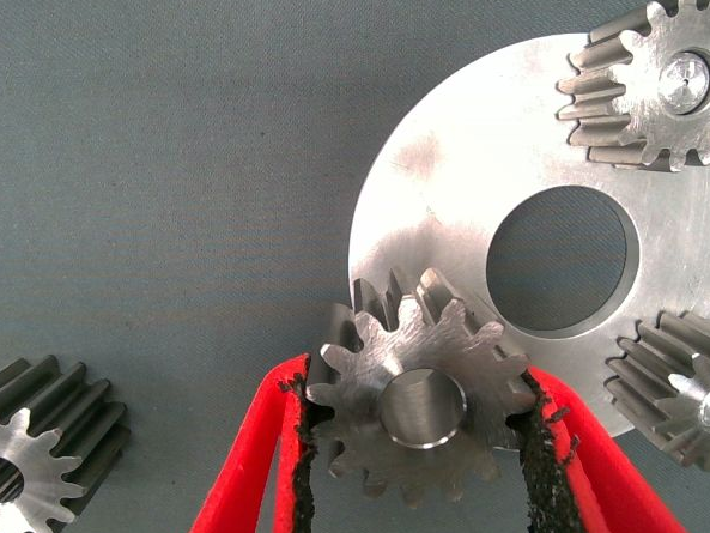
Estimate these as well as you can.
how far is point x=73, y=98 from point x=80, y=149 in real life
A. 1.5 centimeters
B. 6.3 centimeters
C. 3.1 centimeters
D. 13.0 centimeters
A
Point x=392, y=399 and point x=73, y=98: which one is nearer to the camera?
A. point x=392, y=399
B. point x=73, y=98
A
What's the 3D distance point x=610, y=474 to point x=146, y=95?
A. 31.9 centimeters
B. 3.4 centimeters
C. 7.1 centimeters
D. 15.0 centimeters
D
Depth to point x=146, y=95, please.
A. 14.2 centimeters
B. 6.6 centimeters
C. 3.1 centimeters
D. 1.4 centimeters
A
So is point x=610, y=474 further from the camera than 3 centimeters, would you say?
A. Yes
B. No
A
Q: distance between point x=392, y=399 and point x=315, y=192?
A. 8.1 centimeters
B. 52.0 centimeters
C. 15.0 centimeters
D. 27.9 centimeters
A
